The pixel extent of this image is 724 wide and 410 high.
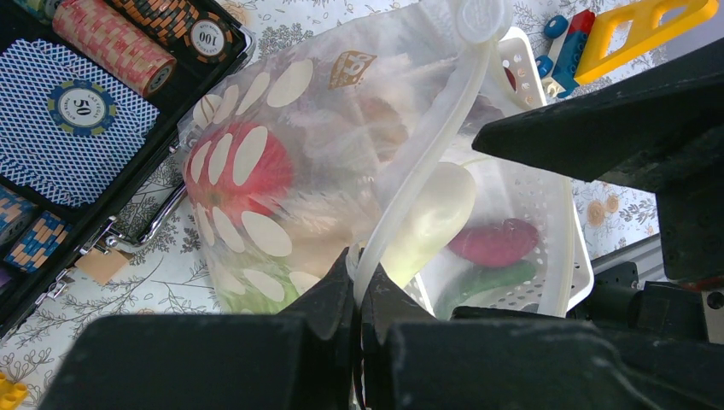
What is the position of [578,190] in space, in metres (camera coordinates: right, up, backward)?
(0.305, 0.027, -0.517)

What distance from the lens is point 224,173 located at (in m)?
0.201

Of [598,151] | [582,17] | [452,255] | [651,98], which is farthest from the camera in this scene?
[582,17]

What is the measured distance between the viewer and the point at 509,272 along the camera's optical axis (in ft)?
1.378

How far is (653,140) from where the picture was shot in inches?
4.73

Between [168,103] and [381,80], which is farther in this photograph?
[168,103]

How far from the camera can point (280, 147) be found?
174 mm

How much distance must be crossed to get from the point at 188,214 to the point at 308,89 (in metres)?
0.202

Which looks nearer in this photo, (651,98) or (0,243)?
(651,98)

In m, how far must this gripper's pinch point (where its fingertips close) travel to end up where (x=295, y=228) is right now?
0.036

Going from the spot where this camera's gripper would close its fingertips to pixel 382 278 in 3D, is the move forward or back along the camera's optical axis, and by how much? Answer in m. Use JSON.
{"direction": "back", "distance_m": 0.042}

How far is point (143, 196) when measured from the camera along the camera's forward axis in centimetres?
30.3

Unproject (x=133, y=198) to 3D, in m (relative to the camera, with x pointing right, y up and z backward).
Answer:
(-0.190, 0.009, -0.300)

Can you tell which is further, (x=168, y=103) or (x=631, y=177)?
(x=168, y=103)

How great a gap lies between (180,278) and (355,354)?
11.12 inches

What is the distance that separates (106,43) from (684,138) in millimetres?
330

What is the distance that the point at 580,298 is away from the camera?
0.403 m

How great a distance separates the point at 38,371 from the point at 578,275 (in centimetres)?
51.1

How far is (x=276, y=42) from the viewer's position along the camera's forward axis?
0.348m

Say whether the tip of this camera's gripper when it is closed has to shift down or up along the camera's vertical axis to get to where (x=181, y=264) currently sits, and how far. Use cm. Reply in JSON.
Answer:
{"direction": "down", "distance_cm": 2.9}

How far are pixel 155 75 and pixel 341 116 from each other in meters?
0.196

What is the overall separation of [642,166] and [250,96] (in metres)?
0.192

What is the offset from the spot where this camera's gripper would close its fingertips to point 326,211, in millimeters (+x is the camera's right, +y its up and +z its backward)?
(-14, 18, -5)

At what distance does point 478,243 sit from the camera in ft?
1.326

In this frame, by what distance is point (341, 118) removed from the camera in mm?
153

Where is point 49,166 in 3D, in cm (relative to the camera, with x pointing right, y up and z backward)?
(-22.3, 3.0, -25.6)

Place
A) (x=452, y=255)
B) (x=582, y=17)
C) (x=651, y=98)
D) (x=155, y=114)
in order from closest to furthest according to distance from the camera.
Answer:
(x=651, y=98), (x=155, y=114), (x=452, y=255), (x=582, y=17)
